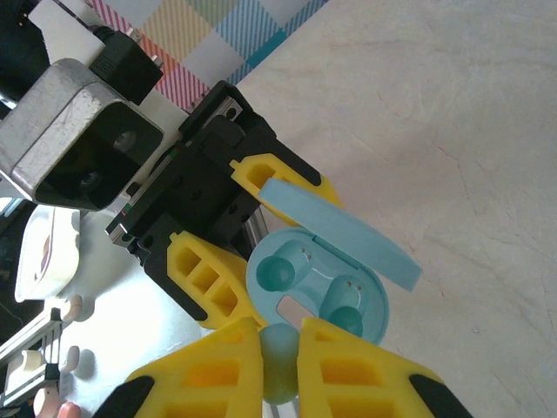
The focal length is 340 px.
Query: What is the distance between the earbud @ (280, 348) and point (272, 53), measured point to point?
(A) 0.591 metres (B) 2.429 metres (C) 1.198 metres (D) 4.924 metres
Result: A
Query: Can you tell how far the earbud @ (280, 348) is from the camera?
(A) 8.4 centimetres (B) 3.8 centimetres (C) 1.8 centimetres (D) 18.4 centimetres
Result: A
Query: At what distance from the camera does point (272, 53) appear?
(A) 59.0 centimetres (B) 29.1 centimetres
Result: A
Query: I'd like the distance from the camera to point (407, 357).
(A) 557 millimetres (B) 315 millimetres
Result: B
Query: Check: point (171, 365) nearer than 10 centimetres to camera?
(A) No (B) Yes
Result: B
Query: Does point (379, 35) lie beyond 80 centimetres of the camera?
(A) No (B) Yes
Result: A
